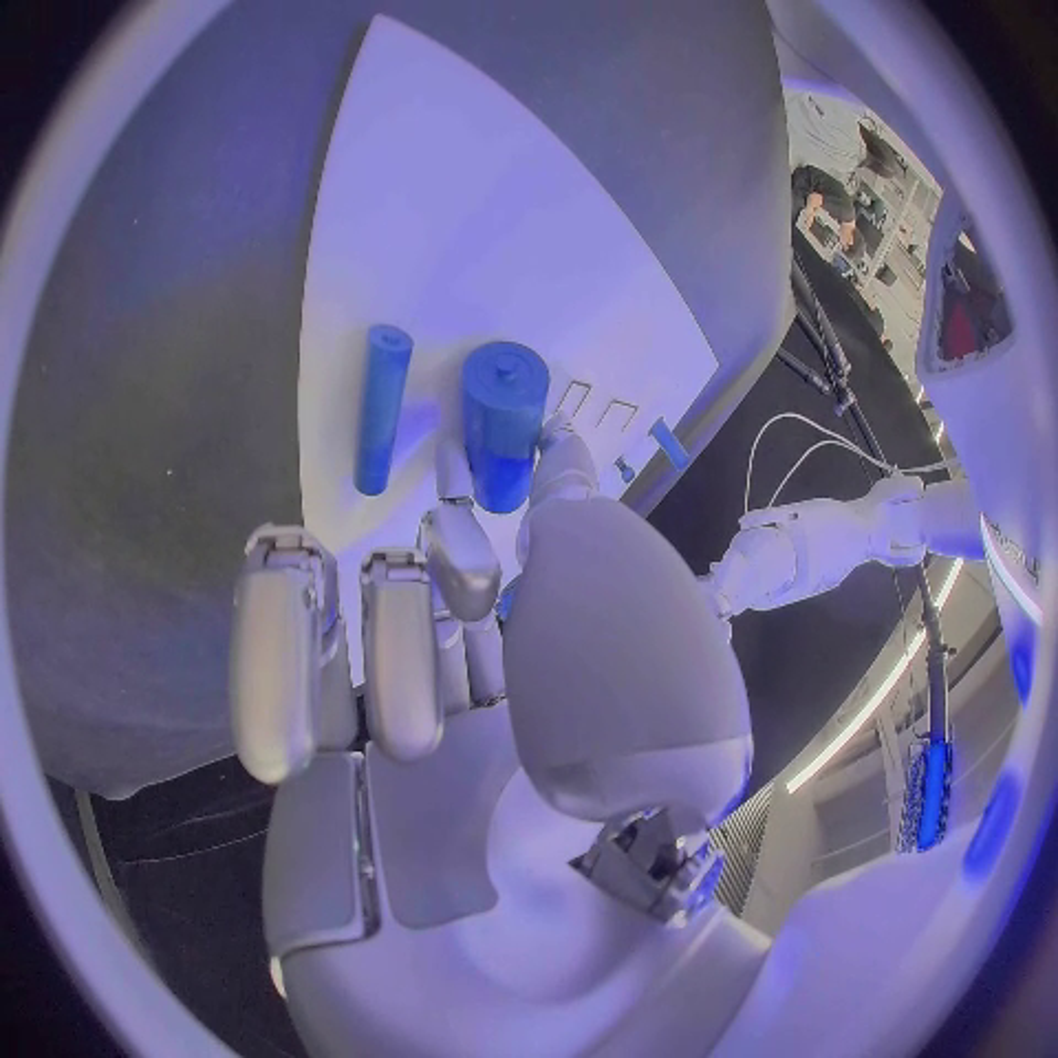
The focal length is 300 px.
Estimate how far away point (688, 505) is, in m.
0.712
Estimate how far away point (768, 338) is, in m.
0.365
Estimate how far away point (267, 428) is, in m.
0.078
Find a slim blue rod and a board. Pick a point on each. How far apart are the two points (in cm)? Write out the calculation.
Slim blue rod: pixel (382, 406), depth ≈ 8.4 cm
Board: pixel (510, 199), depth ≈ 7.1 cm
Gap across the image ≈ 6.5 cm
Depth gap = 8.4 - 7.1 = 1.3 cm
Straight-line distance = √(gap across the image² + depth gap²) = √(6.5² + 1.3²) = 6.6 cm
